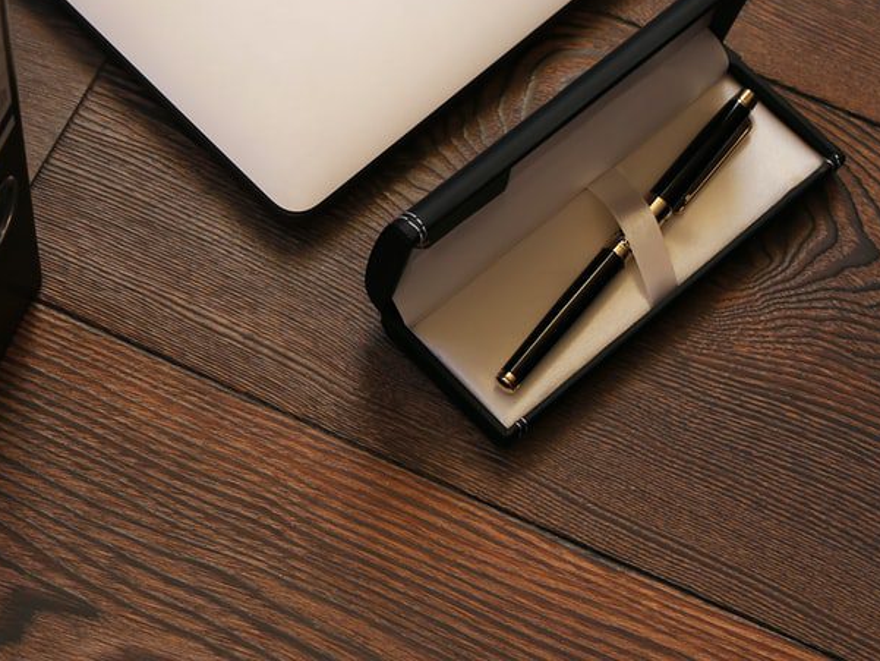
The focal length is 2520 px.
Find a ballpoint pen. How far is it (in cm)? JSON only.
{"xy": [618, 246], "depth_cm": 96.3}
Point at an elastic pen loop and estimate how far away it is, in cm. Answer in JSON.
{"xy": [637, 232], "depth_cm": 95.7}
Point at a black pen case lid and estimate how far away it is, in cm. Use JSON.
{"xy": [541, 142], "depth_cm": 90.8}
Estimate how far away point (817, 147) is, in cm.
99.2
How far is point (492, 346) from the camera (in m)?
0.95
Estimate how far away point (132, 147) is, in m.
1.00
